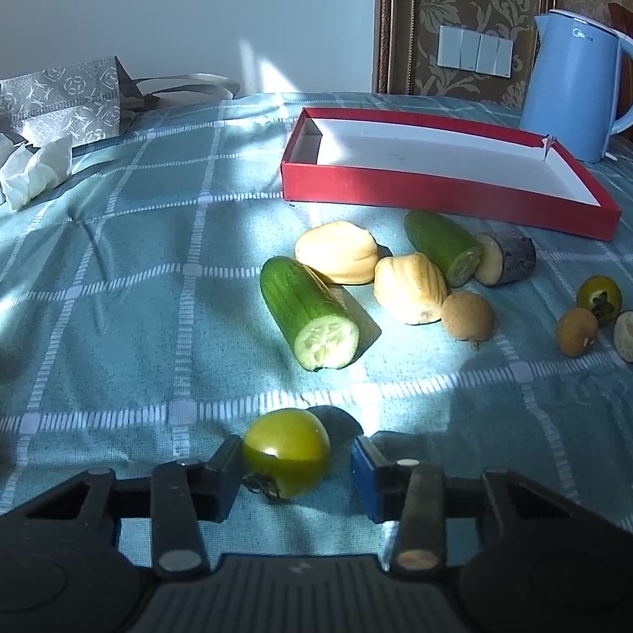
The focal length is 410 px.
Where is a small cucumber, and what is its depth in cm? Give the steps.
Location: (313, 323)
Edges: (279, 328), (334, 297)
Size in pixels = √((334 - 279)² + (328 - 297)²) = 63 px
True size ≈ 3.2 cm
Distance = focal length × true size / size in pixels = 410 × 3.2 / 63 = 20.8 cm
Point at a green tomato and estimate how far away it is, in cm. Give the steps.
Location: (286, 446)
Edges: (282, 408), (291, 497)
Size in pixels = √((291 - 282)² + (497 - 408)²) = 89 px
True size ≈ 3.4 cm
Distance = focal length × true size / size in pixels = 410 × 3.4 / 89 = 15.7 cm
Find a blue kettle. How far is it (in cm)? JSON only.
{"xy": [571, 102], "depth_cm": 41.5}
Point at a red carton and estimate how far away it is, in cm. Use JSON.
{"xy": [344, 155], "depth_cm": 38.8}
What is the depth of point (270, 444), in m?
0.14
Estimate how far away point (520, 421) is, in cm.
18.1
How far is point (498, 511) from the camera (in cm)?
7.2
